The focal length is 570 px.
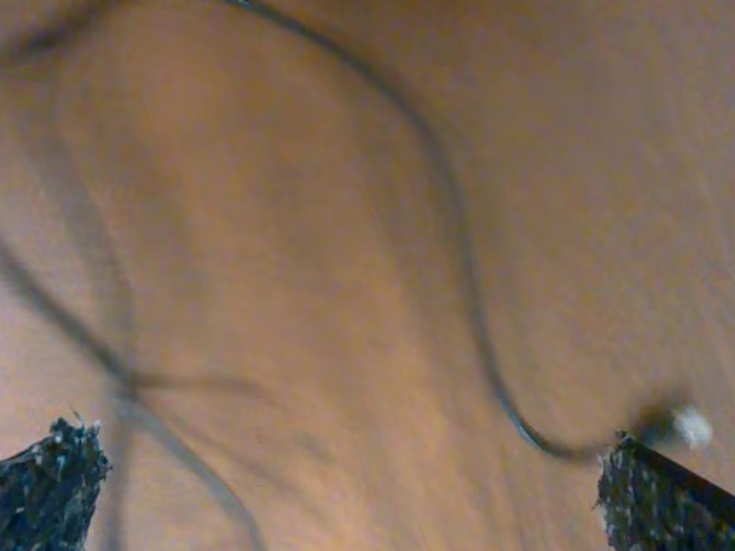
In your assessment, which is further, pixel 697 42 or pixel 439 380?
pixel 697 42

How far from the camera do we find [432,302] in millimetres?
251

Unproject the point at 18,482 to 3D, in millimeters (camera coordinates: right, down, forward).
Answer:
(-46, 27, 73)

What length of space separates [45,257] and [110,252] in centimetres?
2.3

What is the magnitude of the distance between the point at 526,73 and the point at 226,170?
15.4 centimetres

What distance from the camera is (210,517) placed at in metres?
0.218

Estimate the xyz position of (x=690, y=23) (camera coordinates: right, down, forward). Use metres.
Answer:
(0.178, -0.139, 0.308)

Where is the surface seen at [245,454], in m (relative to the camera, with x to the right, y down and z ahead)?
(-0.049, 0.071, 0.224)

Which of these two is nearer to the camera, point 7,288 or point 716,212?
point 7,288

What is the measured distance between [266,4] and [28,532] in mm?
230

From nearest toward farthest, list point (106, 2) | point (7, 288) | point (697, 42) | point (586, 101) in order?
point (7, 288), point (106, 2), point (586, 101), point (697, 42)

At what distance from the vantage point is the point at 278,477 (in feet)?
0.741

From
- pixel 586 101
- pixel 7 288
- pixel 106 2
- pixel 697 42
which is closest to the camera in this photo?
pixel 7 288

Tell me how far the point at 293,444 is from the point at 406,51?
18.3 cm

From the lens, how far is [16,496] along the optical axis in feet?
0.237

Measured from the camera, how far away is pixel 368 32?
0.257 m

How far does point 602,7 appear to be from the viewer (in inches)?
11.55

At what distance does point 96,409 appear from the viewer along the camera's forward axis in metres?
0.212

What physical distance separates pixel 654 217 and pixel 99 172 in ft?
0.856

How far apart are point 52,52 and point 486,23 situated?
19.5cm

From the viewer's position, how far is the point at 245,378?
227mm

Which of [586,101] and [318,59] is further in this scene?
[586,101]

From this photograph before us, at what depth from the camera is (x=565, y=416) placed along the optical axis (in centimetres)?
26.1
